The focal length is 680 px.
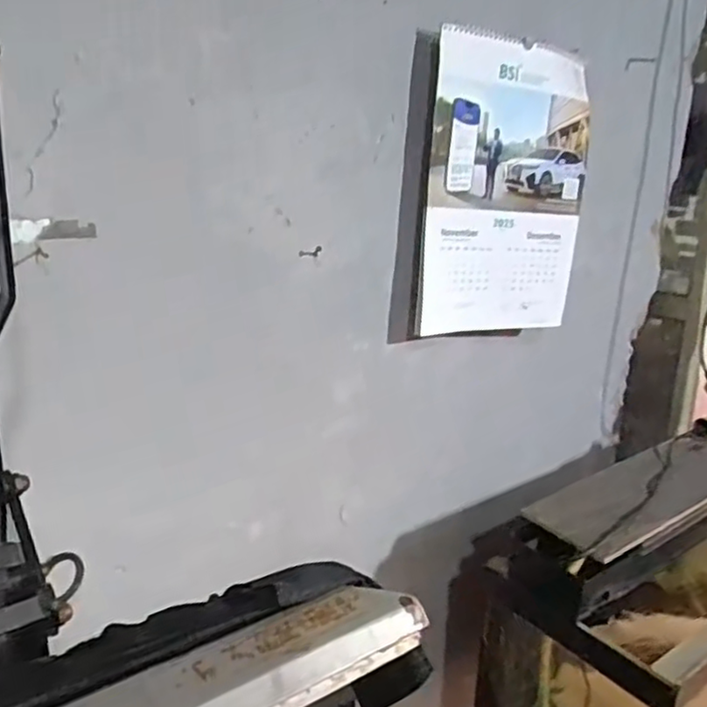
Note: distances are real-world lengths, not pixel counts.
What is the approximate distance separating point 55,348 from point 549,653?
80.3 cm

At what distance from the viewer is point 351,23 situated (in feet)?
2.855

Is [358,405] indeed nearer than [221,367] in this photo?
No

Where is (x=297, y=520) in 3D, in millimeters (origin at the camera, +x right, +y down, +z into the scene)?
(-81, 238, 971)

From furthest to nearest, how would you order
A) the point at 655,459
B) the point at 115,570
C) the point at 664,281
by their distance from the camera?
1. the point at 664,281
2. the point at 655,459
3. the point at 115,570

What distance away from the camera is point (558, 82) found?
1.018m

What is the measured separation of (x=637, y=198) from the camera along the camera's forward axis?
4.464 feet

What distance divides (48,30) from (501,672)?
3.547 feet

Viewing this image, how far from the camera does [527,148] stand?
1032 mm

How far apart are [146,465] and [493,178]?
62.7cm

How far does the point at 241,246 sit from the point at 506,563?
0.611 meters

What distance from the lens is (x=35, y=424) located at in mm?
752

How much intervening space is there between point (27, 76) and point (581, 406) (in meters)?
1.239

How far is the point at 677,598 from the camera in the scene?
1.214m

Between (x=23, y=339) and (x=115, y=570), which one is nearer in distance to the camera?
(x=23, y=339)

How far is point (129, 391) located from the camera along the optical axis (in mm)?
811

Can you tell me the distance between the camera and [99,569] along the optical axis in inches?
32.04

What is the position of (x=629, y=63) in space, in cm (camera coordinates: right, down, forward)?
(49.9, -52.4, 123.0)

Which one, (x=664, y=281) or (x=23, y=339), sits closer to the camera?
(x=23, y=339)

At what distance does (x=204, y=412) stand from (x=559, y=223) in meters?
0.623

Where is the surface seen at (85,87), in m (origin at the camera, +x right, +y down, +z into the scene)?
(-0.278, -0.275, 0.705)

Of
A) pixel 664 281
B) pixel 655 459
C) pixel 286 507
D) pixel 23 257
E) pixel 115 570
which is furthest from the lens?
pixel 664 281

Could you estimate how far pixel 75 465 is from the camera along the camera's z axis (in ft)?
2.561
